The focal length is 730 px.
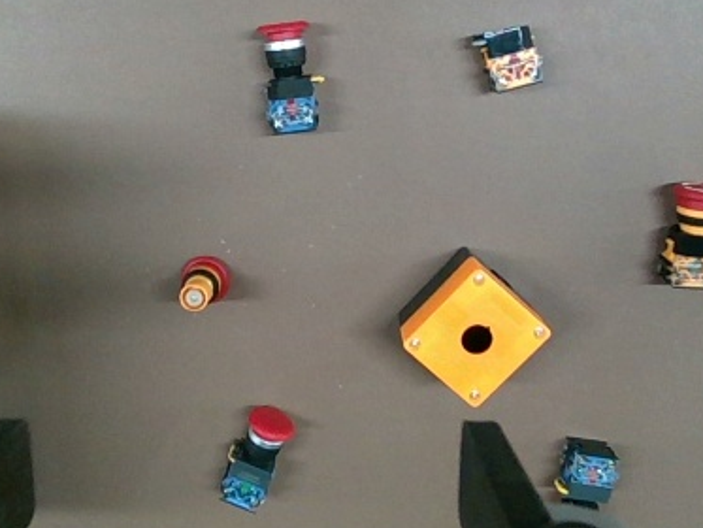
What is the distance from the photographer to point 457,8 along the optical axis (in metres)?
0.52

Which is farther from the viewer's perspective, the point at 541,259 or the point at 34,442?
the point at 34,442

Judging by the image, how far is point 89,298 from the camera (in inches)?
22.66

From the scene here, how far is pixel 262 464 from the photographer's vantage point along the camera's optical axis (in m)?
0.59

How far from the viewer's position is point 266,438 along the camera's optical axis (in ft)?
1.89

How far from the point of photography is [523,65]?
0.50 meters

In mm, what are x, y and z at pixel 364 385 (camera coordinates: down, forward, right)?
(96, 597, 10)

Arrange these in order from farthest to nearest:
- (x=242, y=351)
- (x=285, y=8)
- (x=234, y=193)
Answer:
(x=242, y=351) → (x=234, y=193) → (x=285, y=8)

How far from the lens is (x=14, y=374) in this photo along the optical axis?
1.946 feet

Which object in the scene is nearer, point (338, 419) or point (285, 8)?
point (285, 8)

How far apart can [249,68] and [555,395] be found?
34.9 cm

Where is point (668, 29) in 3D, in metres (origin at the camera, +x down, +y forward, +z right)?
(-0.169, 0.522, 0.227)

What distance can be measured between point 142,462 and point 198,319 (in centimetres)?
13.7

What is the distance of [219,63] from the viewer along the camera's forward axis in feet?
1.72

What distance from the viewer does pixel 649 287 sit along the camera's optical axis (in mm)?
576

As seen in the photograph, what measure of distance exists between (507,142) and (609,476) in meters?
0.27

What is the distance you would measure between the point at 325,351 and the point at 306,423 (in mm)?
64

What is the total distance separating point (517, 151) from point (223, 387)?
0.970ft

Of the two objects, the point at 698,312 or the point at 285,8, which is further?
the point at 698,312

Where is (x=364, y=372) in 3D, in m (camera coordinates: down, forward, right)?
(0.085, 0.594, 0.010)

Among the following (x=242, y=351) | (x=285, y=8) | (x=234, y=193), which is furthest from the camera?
(x=242, y=351)

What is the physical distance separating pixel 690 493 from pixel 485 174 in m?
0.31

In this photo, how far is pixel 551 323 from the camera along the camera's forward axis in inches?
22.95
